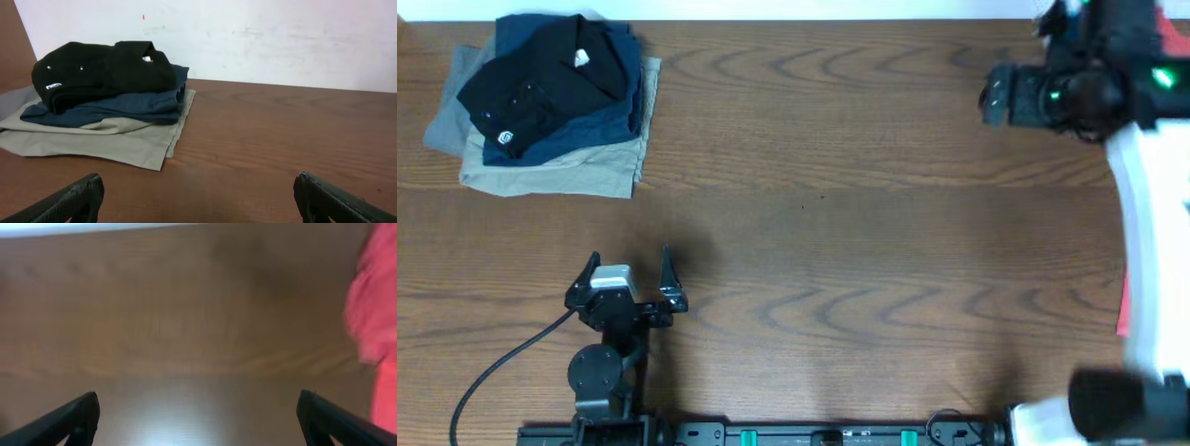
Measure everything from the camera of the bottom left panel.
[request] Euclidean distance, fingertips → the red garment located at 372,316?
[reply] 43 cm.
